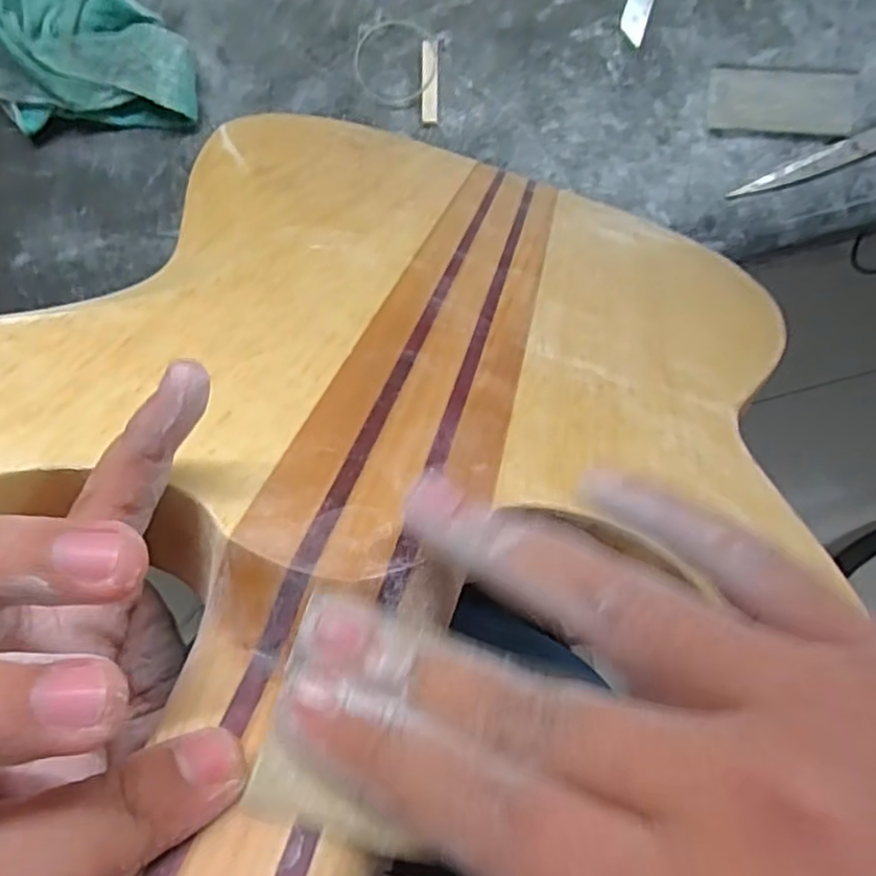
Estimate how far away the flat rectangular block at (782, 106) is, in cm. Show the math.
Endpoints: (706, 98), (854, 106)
Physical span ≈ 10.1 cm
Apparent span = √((854 - 706)² + (106 - 98)²) = 148 px
Focal length ≈ 690 px
Depth = focal length × physical span / apparent span = 690 × 10.1 / 148 = 47.1 cm
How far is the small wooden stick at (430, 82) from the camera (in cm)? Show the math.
Endpoints: (429, 38), (429, 125)
Physical span ≈ 5.8 cm
Apparent span = 125 - 38 = 87 px
Depth = focal length × physical span / apparent span = 690 × 5.8 / 87 = 46.0 cm
